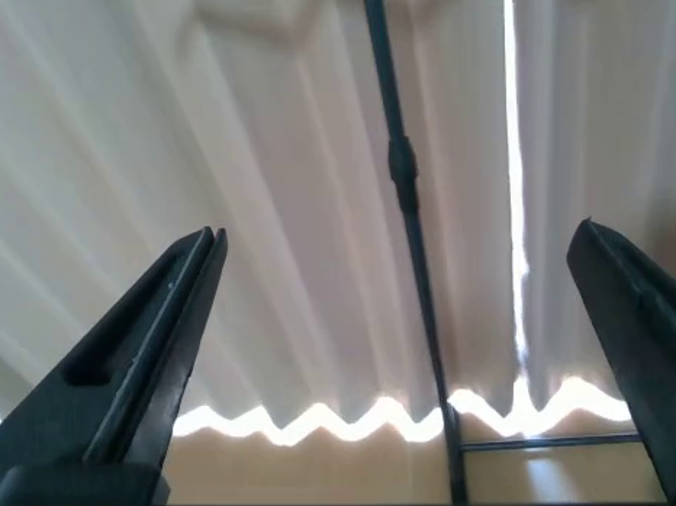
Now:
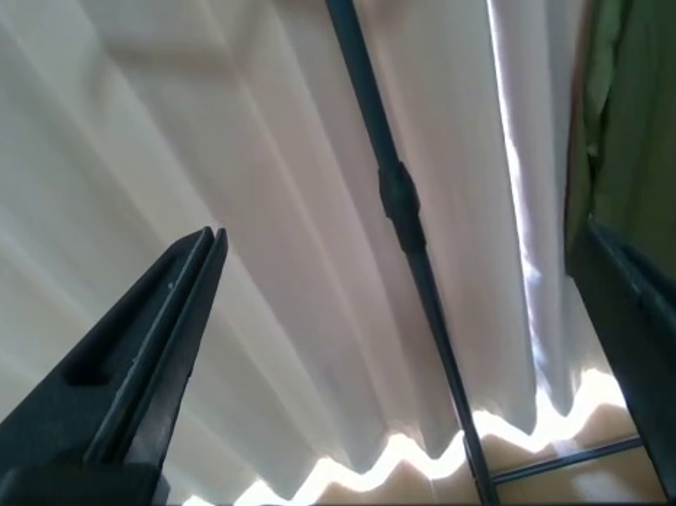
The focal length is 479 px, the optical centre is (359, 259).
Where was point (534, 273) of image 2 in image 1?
[527, 271]
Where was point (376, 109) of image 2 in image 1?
[390, 91]
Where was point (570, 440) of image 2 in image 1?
[541, 433]
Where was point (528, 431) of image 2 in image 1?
[503, 414]
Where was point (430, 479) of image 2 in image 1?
[408, 441]
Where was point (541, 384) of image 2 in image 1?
[522, 375]
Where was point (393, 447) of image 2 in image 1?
[381, 407]
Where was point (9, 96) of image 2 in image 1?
[119, 39]
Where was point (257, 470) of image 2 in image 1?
[261, 398]
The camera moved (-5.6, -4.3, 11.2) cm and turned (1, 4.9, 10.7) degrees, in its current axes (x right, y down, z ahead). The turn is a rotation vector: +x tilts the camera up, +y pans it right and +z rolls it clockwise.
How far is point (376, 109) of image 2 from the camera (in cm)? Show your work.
Same point in image 1: (390, 91)
Lens distortion: small
Without the rotation = (390, 91) rotated by (-1, -4.9, -10.7) degrees = (318, 101)
Parallax in x = 318 - 376 = -58 px
Pixels from centre = 318 - 359 = -41 px
Depth = (focal length × move right - pixels from centre × move ahead) / parallax = (479 × (-5.6) - (-41) × 11.2) / (-58) = (-2682.4 - (-459.2)) / (-58) = -2223.2 / (-58) = 38.3 cm
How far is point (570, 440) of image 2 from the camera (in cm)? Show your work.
Same point in image 1: (541, 433)
Lens distortion: small
Without the rotation = (541, 433) rotated by (-1, -4.9, -10.7) degrees = (525, 405)
Parallax in x = 525 - 570 = -45 px
Pixels from centre = 525 - 359 = 166 px
Depth = (focal length × move right - pixels from centre × move ahead) / parallax = (479 × (-5.6) - 166 × 11.2) / (-45) = (-2682.4 - 1859.2) / (-45) = -4541.6 / (-45) = 100.9 cm
